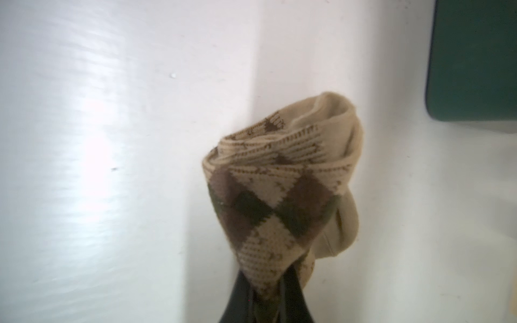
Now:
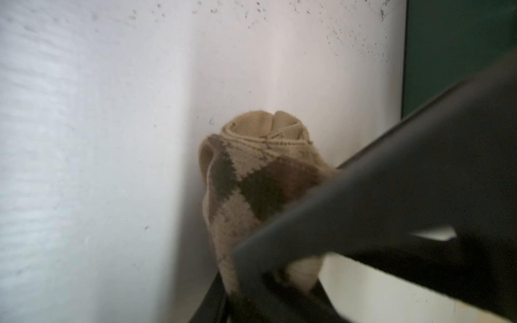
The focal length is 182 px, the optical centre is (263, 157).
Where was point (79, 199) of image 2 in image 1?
[58, 140]
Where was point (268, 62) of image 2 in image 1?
[239, 16]
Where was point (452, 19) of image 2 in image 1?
out of view
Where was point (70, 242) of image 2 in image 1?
[53, 174]
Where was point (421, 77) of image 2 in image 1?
[458, 25]
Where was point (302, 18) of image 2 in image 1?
out of view
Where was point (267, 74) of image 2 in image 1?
[238, 30]
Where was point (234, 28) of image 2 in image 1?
out of view
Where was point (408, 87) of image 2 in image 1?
[441, 41]
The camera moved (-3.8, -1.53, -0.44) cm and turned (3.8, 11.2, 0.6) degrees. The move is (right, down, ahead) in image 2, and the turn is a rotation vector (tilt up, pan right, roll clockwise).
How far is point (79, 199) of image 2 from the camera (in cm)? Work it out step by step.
Same point in image 1: (58, 140)
Lens distortion: small
Corrected for the turn = (58, 140) rotated by (-3.8, -11.2, -0.6) degrees = (-46, 152)
Disparity in x = -46 - 79 = -125 px
Pixels from centre = -46 - 263 = -309 px
Depth = (focal length * move right - pixels from centre * move ahead) / disparity = (182 * (-3.8) - (-309) * (-0.44)) / (-125) = (-691.6 - 135.96) / (-125) = -827.56 / (-125) = 6.6 cm
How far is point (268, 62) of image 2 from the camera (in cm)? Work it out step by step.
Same point in image 1: (239, 16)
Lens distortion: small, but non-square pixels can throw off triangulation
Depth ≈ 10.8 cm
